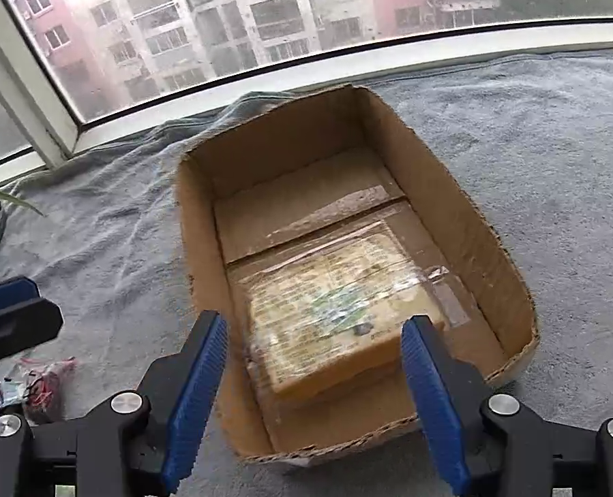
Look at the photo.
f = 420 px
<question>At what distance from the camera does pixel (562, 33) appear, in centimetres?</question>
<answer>39.9 centimetres</answer>
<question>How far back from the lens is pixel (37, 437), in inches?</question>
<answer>2.6 inches</answer>
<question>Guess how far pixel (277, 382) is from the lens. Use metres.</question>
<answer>0.227 metres</answer>
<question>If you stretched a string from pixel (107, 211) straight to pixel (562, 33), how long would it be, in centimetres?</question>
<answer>57.5 centimetres</answer>
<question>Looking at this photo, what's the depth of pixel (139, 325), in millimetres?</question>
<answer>319 millimetres</answer>
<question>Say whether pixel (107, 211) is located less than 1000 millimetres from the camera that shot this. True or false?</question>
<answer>true</answer>
